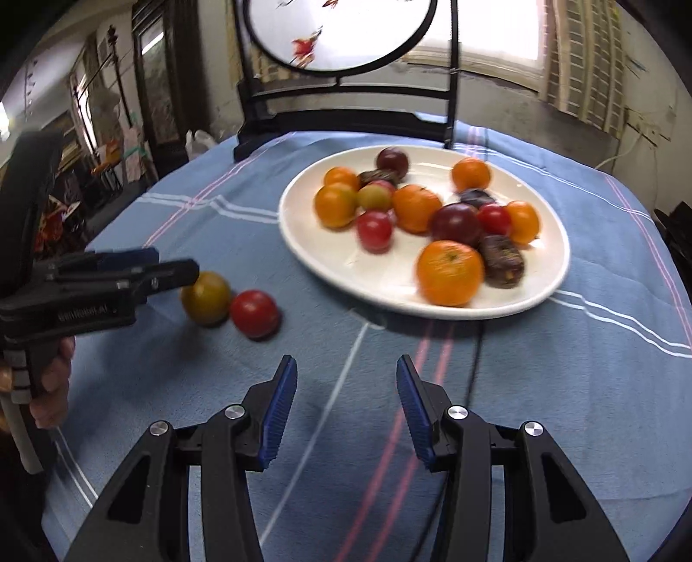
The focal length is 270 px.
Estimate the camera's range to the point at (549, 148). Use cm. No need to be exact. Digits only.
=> 69
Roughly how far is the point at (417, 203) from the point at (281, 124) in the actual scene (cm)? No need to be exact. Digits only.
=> 35
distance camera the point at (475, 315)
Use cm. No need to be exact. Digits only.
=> 13
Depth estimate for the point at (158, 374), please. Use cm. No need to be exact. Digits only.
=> 15
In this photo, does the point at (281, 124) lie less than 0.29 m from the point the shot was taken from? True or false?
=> false
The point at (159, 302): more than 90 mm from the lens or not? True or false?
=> true
